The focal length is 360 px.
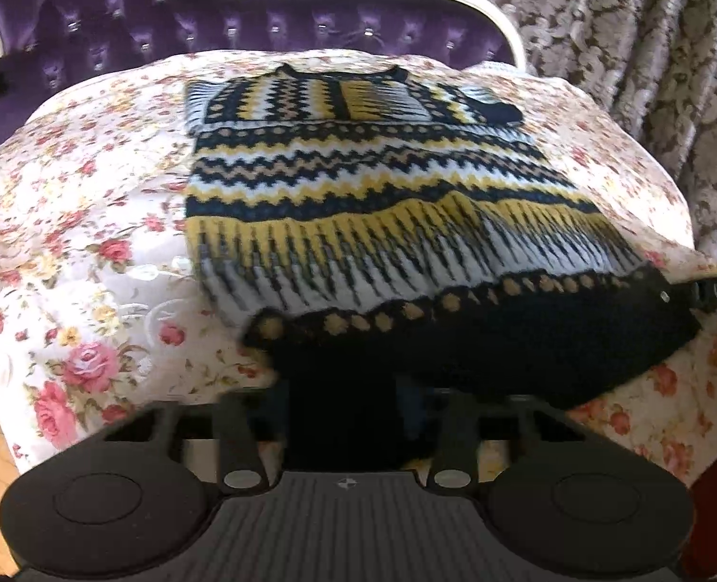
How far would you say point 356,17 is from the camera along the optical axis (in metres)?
0.557

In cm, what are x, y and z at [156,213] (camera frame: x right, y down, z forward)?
(-12.5, -4.8, 19.1)

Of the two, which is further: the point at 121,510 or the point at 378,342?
the point at 378,342

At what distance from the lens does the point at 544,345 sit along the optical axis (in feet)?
0.581

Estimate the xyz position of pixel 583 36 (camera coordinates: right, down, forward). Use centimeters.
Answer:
(57.2, -63.7, 57.9)

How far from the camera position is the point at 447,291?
19.4cm

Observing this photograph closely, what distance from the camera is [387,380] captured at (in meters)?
0.148

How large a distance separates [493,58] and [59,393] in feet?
2.928

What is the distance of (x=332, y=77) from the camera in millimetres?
441

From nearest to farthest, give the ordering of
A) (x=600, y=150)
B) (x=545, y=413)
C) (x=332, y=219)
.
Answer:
(x=545, y=413)
(x=332, y=219)
(x=600, y=150)

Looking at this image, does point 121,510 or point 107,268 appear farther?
point 107,268

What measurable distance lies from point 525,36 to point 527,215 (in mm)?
721

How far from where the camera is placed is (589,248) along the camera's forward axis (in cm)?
23.8

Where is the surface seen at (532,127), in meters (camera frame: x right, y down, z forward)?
(0.257, -0.241, 0.438)

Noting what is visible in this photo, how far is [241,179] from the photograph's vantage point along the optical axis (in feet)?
0.780

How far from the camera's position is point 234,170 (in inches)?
9.55

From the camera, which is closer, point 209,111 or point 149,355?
point 149,355

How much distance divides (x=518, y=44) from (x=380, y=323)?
0.853 m

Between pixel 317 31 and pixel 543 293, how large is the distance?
66.9cm

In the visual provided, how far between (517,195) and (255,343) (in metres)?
0.243

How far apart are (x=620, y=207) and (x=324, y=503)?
494 mm

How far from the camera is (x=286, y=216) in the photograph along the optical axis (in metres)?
0.217

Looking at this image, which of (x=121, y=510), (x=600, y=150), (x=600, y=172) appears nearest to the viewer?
(x=121, y=510)
